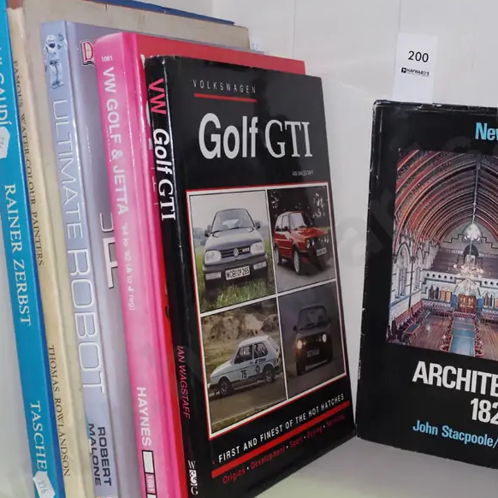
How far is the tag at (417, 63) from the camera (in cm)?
69.5
